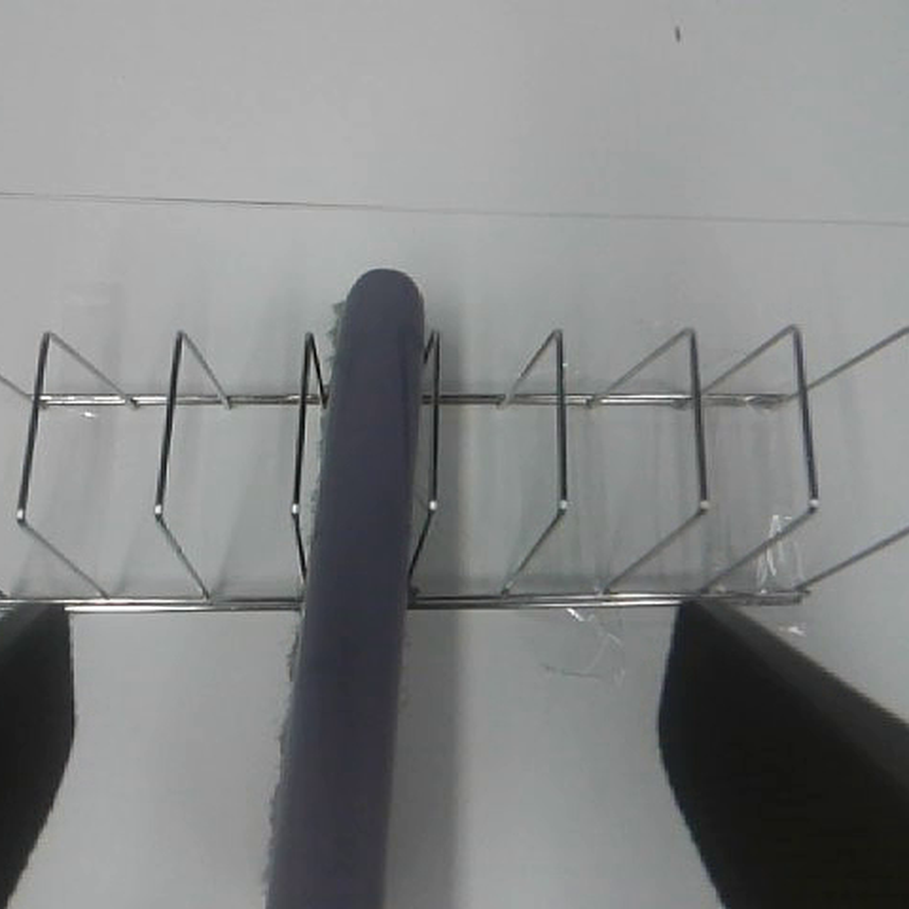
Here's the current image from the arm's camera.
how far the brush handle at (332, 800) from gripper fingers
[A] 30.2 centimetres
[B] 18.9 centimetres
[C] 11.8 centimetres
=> C
